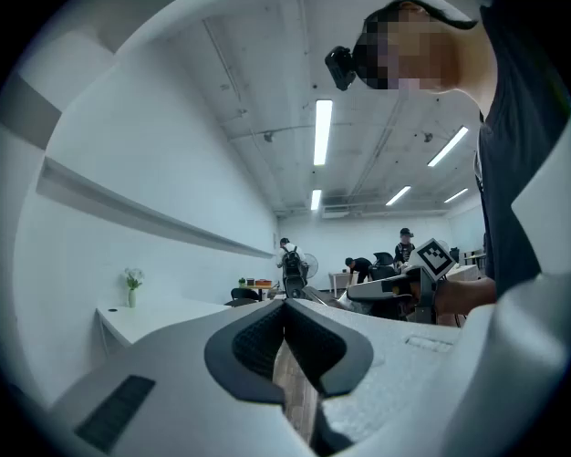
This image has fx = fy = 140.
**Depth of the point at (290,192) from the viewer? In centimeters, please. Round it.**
Maybe 394 centimeters.

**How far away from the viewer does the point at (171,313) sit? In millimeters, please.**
Maybe 650 millimeters.

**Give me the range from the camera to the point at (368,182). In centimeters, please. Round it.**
Close to 367 centimeters.

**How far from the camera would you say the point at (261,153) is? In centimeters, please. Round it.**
It's about 233 centimeters away.

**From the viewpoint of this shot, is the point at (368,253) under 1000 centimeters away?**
Yep

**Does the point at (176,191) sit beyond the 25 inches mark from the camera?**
Yep

